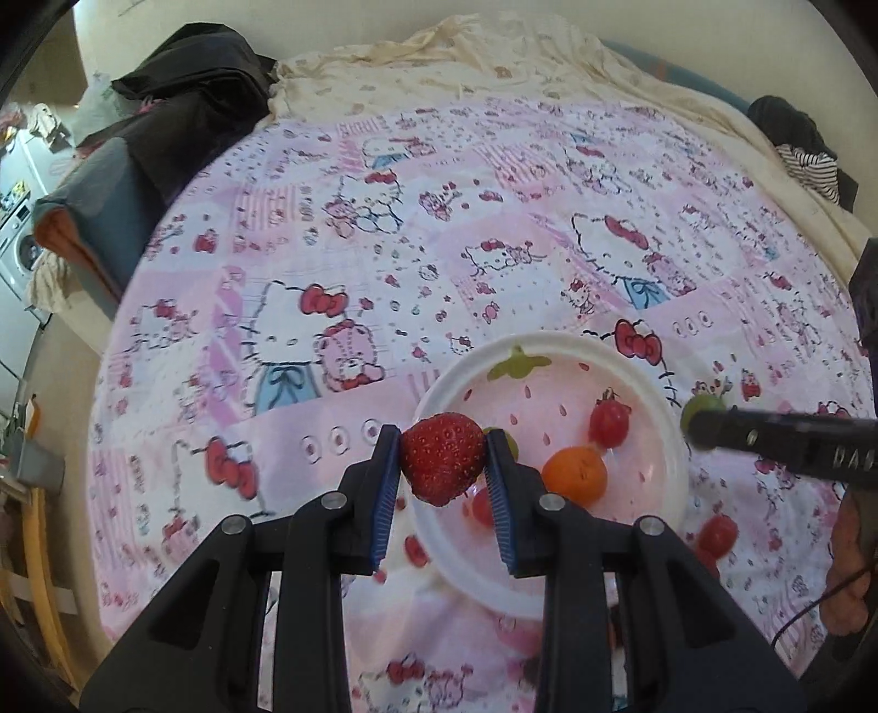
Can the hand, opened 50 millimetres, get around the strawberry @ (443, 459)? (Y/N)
Y
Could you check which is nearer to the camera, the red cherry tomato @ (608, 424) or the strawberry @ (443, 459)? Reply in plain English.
Closer: the strawberry
